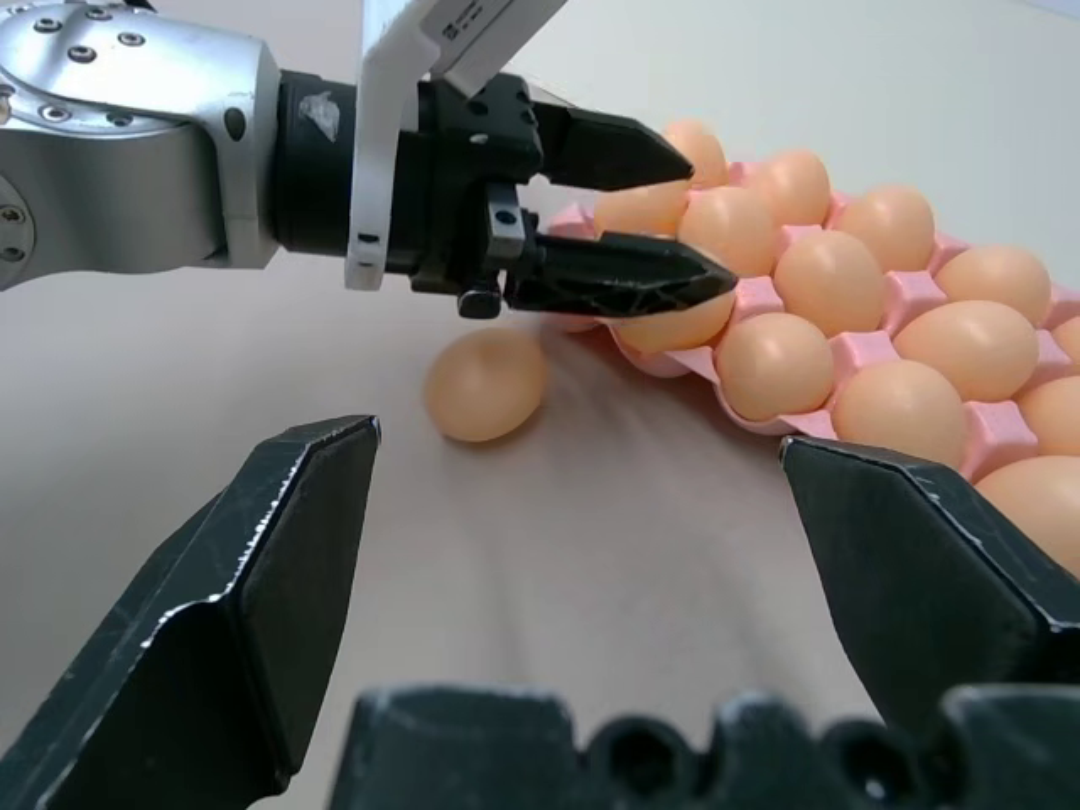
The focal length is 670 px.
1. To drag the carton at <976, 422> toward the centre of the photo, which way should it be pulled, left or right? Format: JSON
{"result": "left"}
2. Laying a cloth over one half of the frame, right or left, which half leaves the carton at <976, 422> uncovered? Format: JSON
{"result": "left"}
